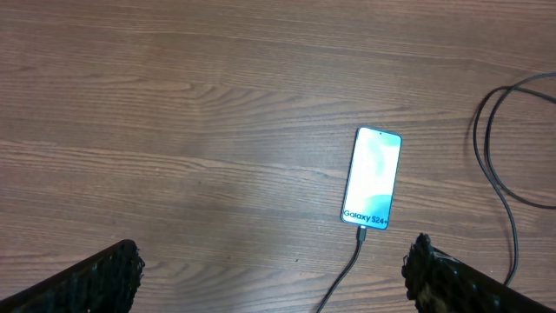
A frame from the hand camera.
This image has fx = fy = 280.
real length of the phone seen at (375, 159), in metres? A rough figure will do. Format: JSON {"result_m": 0.16}
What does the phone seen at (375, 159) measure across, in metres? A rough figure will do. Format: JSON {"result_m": 0.07}
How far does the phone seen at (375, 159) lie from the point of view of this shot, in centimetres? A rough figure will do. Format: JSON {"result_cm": 46}
